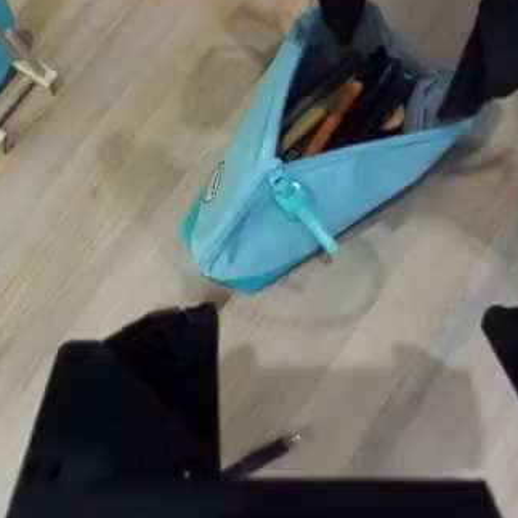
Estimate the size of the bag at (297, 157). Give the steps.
Actual size ≈ 22.2 cm
Edge pixels: (193, 259), (408, 50)
Size in the image = sqrt((408 - 193)^2 + (259 - 50)^2) = 300 px
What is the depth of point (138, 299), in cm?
46.0
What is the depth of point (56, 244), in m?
0.480
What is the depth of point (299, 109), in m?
0.442
